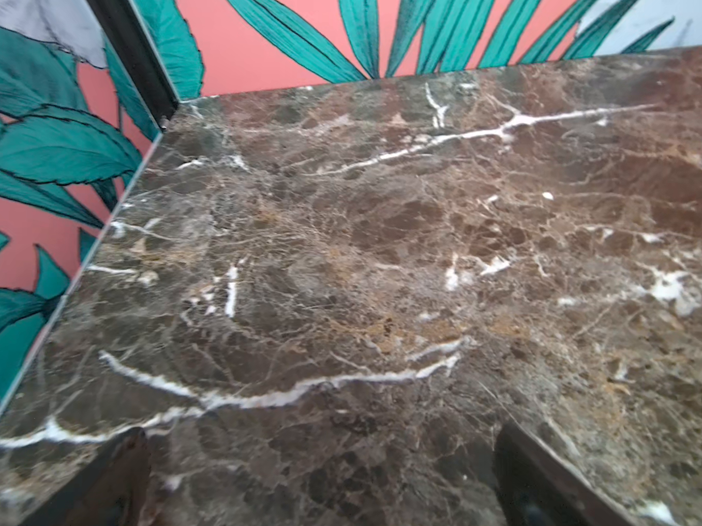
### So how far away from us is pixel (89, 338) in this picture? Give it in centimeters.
I'd say 23.0 centimeters.

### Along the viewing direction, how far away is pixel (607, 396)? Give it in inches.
About 7.5 inches.

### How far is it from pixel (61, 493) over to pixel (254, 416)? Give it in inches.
About 5.3 inches apart.

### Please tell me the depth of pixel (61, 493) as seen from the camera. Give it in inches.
2.6 inches or so.

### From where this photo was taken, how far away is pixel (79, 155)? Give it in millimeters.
Pixel (79, 155) sits about 321 millimeters away.

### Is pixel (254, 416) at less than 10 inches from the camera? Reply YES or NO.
YES

